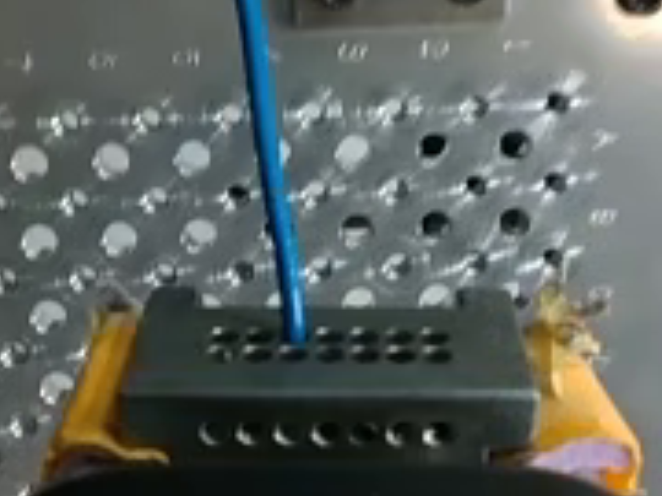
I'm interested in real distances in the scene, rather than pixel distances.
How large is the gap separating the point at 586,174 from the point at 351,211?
6.4cm

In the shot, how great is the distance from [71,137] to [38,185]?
0.015 m

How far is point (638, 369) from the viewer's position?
0.315m

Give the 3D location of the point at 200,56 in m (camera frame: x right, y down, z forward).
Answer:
(-0.032, -0.046, 0.272)

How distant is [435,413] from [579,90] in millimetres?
197

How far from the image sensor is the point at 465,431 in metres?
0.111

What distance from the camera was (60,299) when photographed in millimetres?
285

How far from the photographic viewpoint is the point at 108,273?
284mm

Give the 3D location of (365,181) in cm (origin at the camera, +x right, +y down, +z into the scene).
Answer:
(0.9, -1.7, 28.5)

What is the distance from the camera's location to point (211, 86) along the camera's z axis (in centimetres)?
27.4

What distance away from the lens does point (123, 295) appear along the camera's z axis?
0.937 feet

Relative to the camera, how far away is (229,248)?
0.285 meters

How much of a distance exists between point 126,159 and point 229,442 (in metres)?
0.175

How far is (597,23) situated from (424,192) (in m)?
0.061

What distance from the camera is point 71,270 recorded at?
0.283 meters

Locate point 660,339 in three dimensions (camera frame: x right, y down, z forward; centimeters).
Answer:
(9.3, 2.6, 31.3)

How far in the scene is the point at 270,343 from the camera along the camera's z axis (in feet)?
0.384

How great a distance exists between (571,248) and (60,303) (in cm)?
13.7
